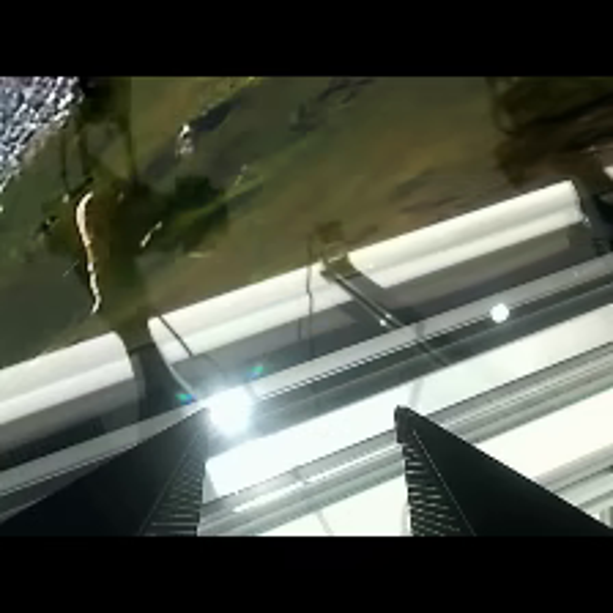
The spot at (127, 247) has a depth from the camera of 31.3 centimetres.
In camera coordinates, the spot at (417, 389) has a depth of 37.3 centimetres.
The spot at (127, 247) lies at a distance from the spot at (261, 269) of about 6.7 centimetres.
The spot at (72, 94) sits 28.7 centimetres from the camera.
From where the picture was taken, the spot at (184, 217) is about 31.5 centimetres away.
